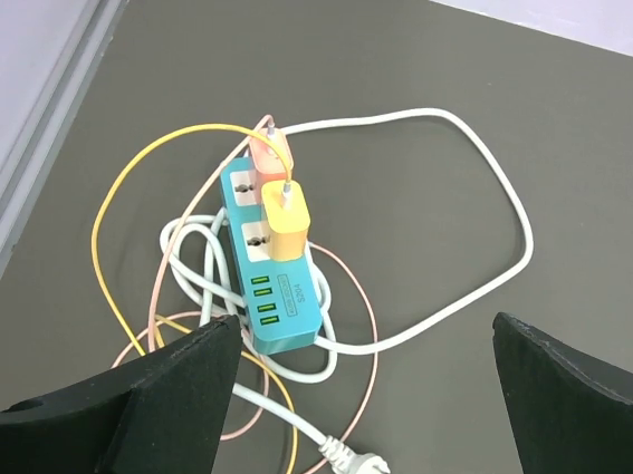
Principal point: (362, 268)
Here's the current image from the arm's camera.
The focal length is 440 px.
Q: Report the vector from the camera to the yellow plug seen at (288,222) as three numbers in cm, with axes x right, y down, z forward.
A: -4.9, -3.1, 29.0
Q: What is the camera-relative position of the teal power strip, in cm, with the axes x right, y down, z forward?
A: -6.2, 1.5, 31.2
